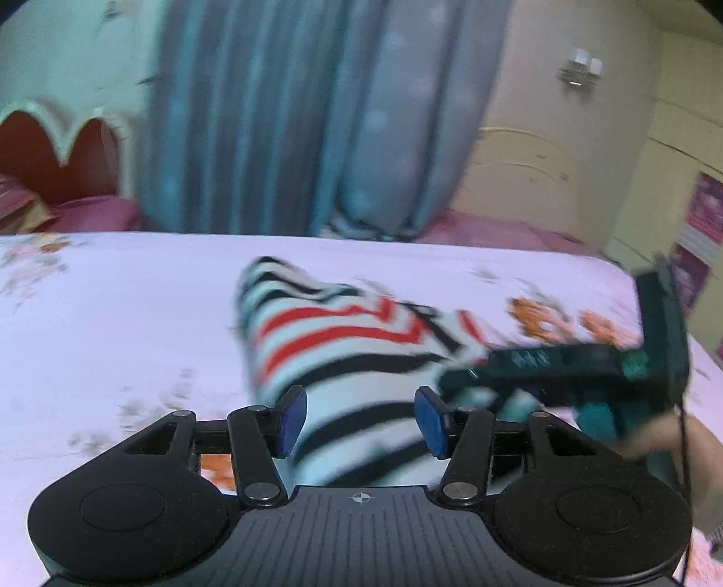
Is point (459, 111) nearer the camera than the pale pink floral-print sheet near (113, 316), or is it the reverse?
The pale pink floral-print sheet near (113, 316)
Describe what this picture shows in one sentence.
A black gripper with blue fingertips is at a striped fabric item on a floral-sheeted bed, with a second black device and a hand at the right and a blue-grey curtain behind.
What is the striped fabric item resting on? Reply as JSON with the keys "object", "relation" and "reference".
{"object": "striped fabric item", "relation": "on", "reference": "floral bed sheet"}
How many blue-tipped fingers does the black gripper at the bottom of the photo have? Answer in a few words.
Two fingers
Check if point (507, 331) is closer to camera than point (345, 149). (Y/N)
Y
